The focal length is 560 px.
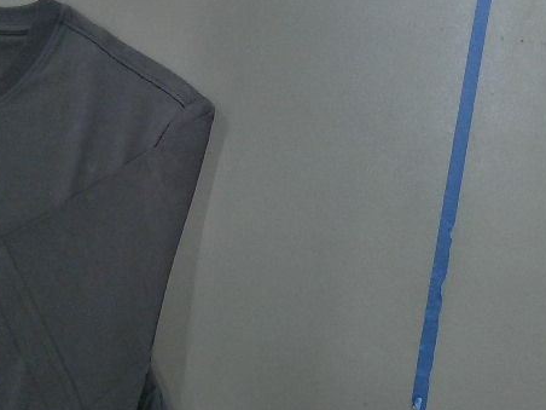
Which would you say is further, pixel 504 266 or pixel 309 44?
pixel 309 44

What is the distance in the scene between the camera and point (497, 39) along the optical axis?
15.77 inches

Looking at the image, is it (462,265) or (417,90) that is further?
(417,90)

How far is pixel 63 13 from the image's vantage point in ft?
1.457

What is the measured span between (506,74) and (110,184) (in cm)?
29.8

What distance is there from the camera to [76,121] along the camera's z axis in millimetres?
428

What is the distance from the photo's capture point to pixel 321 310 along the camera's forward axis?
377 mm

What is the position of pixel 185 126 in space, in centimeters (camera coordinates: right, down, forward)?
(-6.4, -5.7, 41.4)

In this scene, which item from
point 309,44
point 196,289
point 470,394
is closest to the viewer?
point 470,394

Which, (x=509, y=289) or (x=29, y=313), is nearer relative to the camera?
(x=509, y=289)

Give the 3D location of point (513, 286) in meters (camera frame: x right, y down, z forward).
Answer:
(0.161, 0.054, 0.364)

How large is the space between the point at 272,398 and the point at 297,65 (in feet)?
0.776

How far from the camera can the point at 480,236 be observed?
0.374m

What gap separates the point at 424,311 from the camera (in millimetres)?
368

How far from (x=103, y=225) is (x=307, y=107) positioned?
16.9cm

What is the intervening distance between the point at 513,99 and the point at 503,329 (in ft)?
0.532

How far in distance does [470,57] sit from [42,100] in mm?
321

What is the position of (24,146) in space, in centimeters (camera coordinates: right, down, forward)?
(-18.4, -4.3, 42.9)

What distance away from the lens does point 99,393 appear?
38.1cm

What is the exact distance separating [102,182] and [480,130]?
27.5 cm

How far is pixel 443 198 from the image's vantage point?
1.253 ft

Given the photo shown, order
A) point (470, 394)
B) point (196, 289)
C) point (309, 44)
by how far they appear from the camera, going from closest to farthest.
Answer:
point (470, 394) → point (196, 289) → point (309, 44)

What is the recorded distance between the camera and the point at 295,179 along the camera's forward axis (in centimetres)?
39.8
